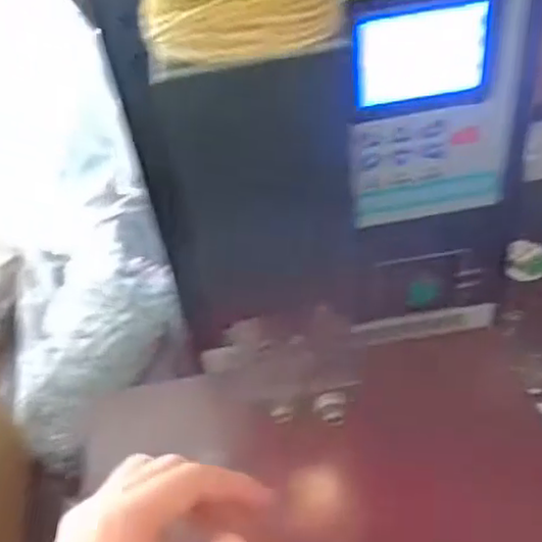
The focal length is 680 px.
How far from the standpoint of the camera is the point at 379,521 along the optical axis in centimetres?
43.3

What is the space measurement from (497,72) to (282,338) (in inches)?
8.20

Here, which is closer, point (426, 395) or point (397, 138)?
point (397, 138)

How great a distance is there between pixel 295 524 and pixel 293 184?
0.199 m

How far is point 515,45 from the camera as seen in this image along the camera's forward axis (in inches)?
14.78

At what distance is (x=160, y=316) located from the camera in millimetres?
509

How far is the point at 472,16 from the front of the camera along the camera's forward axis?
0.373m

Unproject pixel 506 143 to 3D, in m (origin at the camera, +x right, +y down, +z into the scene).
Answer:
(0.140, -0.074, 0.410)

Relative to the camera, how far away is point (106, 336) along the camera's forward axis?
47.9 centimetres

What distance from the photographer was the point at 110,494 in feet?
1.014

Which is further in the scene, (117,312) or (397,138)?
(117,312)

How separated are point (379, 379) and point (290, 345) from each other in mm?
65

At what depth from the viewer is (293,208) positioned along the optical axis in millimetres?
424

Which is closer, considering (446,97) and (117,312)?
(446,97)

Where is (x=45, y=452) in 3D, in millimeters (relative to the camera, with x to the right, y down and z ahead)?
(-182, 148, 539)

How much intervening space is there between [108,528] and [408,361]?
0.252 m

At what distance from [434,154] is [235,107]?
0.395ft

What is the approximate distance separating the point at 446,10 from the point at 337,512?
275 mm

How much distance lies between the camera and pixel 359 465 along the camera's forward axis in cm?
44.6

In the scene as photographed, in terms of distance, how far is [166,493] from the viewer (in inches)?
11.28

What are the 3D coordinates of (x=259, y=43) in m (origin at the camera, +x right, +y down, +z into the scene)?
(-0.004, -0.077, 0.243)
